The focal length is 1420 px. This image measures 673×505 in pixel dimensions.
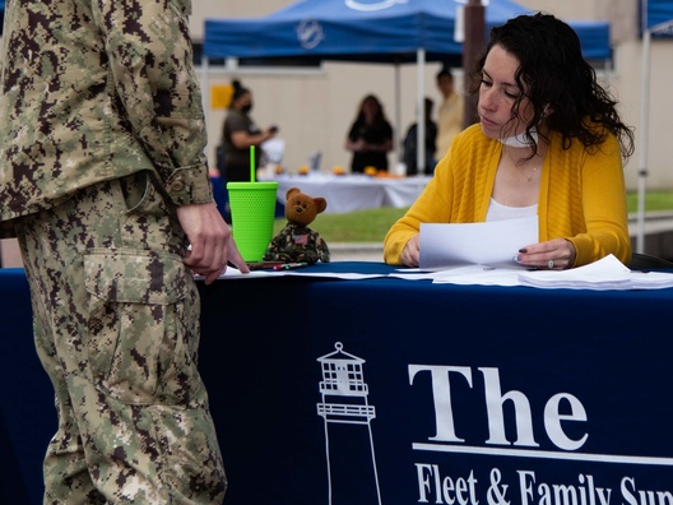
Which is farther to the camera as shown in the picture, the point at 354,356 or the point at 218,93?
the point at 218,93

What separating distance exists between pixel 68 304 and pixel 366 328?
0.64 m

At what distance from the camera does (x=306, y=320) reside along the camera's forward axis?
3.17 metres

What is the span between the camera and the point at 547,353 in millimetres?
2908

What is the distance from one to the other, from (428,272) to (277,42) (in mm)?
12261

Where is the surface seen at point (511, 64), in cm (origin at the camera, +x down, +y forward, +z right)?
(-52, 387, 48)

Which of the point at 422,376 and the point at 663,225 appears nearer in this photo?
the point at 422,376

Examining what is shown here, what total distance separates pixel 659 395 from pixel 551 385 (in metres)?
0.23

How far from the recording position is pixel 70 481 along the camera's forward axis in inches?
123

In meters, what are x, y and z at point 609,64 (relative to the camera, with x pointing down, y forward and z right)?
(-3.58, 26.76, 5.21)

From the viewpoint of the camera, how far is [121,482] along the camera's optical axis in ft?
9.18

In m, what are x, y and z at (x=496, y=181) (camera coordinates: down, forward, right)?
(-0.20, 4.07, 0.46)

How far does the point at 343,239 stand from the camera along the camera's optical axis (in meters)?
12.7

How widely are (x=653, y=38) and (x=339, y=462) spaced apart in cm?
2401

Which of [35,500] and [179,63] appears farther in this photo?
[35,500]

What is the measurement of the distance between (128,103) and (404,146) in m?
16.3

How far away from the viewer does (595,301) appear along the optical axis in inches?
113

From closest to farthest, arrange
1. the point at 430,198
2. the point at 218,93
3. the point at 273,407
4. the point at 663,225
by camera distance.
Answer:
the point at 273,407
the point at 430,198
the point at 663,225
the point at 218,93

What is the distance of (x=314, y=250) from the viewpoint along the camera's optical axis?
3555mm

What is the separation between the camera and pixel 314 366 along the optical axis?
125 inches

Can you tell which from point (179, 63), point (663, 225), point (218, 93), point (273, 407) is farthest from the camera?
point (218, 93)

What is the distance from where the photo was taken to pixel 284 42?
15334 mm

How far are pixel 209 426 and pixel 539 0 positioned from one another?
24.6m
